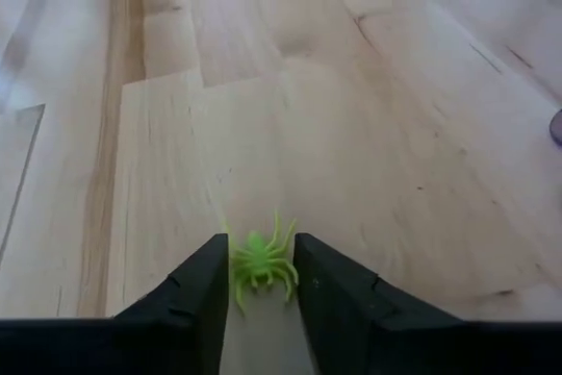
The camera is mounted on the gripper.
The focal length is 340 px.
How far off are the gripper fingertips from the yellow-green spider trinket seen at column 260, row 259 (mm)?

4

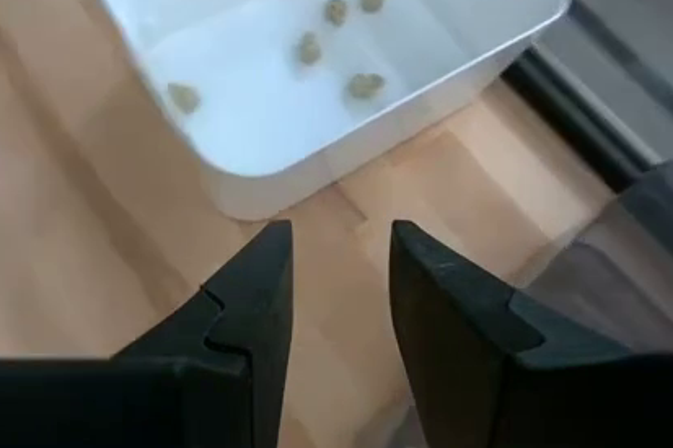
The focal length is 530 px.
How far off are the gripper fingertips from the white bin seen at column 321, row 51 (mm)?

217

